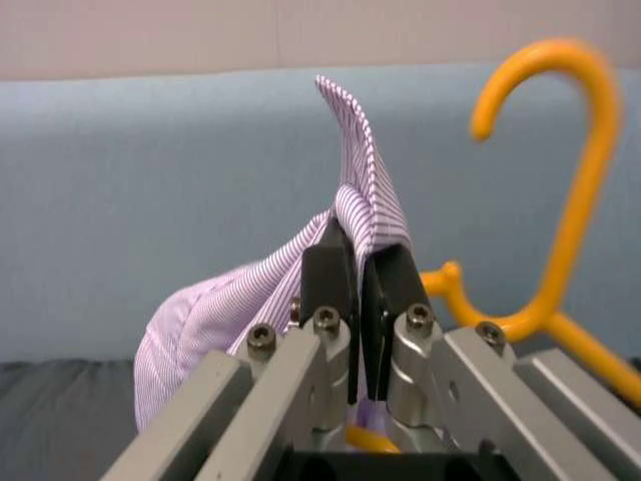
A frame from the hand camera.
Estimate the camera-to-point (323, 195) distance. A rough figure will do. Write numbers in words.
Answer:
Fifty-four centimetres.
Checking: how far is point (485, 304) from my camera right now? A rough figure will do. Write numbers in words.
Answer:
Sixty-six centimetres.
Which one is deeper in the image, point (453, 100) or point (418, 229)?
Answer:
Point (418, 229).
